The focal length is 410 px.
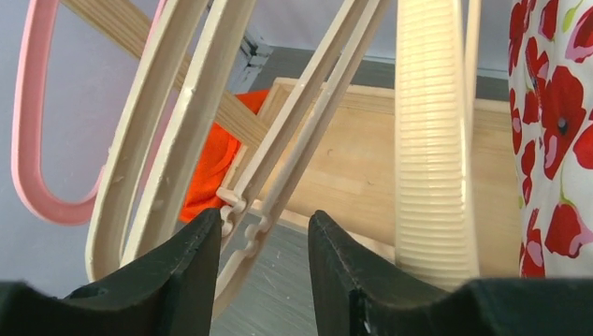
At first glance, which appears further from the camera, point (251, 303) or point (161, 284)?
point (251, 303)

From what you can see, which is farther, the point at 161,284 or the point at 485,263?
the point at 485,263

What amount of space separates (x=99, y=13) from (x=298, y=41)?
46.0 centimetres

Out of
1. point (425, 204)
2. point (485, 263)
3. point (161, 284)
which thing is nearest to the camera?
point (161, 284)

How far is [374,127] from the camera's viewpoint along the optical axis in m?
0.643

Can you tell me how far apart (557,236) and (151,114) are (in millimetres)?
175

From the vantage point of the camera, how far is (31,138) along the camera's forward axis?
23.5 cm

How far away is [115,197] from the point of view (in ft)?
0.468

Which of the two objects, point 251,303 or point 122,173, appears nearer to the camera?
point 122,173

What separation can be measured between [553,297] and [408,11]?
0.096 metres

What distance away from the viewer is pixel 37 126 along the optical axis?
0.789 feet

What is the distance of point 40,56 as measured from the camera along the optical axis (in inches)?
9.66

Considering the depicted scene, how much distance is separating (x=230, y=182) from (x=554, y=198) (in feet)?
1.704

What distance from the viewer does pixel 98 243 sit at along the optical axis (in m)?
0.146

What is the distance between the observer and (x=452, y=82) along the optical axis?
10.6cm

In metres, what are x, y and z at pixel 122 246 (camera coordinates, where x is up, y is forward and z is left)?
(-0.030, 0.152, 0.068)

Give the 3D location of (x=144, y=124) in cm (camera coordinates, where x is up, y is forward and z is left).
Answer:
(1.6, 14.1, 5.4)

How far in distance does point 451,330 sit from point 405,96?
0.077 meters

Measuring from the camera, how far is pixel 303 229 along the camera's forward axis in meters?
0.592

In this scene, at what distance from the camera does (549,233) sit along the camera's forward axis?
7.45 inches

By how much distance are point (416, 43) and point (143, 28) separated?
1.383 ft

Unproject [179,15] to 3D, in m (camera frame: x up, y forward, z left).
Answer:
(0.053, 0.137, 0.041)

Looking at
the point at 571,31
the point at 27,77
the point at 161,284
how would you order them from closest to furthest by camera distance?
the point at 161,284 → the point at 571,31 → the point at 27,77
